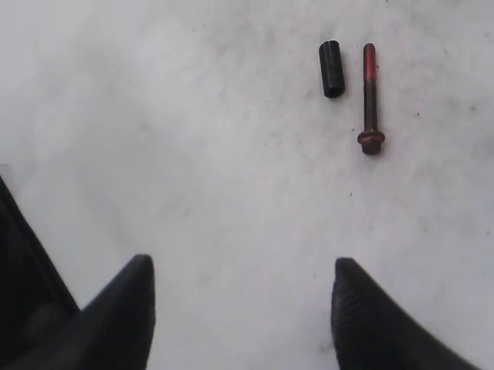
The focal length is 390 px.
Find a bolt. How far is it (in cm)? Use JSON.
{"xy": [371, 139], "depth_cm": 24.5}
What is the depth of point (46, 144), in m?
0.36
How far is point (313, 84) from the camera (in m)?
0.28
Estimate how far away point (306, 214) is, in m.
0.26
